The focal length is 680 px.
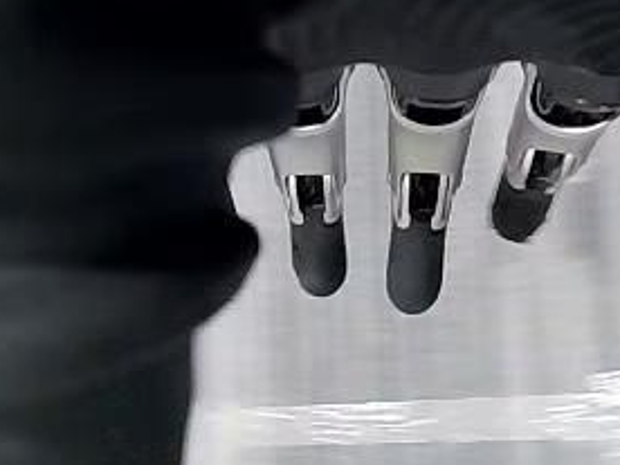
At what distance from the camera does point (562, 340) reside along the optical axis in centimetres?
51.2

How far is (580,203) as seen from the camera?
0.529 meters

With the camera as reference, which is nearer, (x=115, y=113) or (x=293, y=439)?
(x=115, y=113)

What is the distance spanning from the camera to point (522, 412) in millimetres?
515

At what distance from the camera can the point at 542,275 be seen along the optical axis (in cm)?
53.3

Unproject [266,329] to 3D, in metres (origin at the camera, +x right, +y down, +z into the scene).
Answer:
(-0.043, 0.096, 0.659)

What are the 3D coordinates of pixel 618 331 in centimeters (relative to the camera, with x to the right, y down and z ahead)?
(23.5, 7.5, 49.3)

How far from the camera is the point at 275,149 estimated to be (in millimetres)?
129

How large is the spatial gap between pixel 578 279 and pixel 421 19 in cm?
48.7

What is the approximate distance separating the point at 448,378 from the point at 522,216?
0.421 meters

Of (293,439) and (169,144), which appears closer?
(169,144)

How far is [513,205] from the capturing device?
15.6 centimetres

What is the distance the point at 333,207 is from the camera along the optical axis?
146 millimetres

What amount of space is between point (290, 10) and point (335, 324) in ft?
1.869

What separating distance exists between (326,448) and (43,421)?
578 millimetres

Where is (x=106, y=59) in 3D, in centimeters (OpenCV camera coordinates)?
(-1.3, -1.1, 4.8)

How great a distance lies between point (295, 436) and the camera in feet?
2.027

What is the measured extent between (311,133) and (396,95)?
0.055ft

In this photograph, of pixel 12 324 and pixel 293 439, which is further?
pixel 293 439

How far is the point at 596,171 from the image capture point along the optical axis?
528 millimetres

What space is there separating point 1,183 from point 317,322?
0.593 m
